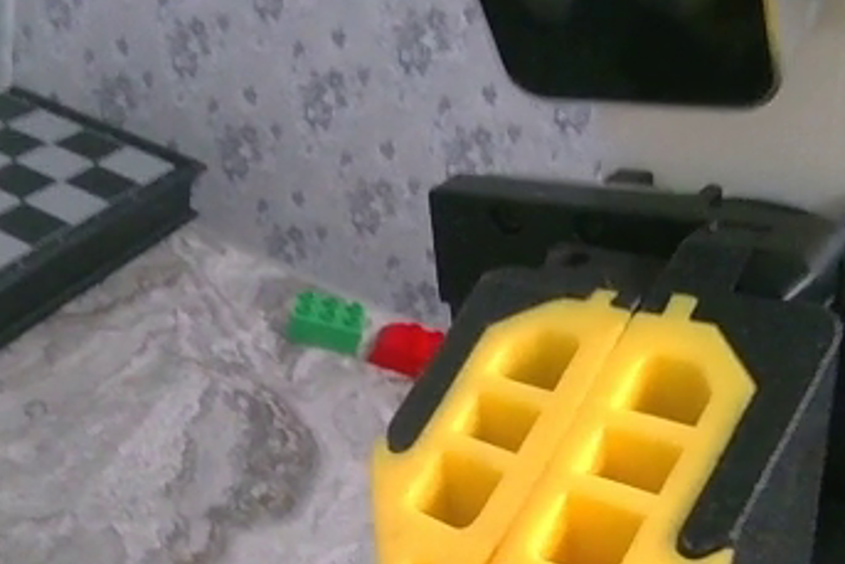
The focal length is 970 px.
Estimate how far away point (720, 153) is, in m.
0.153
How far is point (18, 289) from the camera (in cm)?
56.5
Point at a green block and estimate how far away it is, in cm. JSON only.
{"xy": [321, 318], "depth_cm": 63.3}
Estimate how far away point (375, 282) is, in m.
0.772
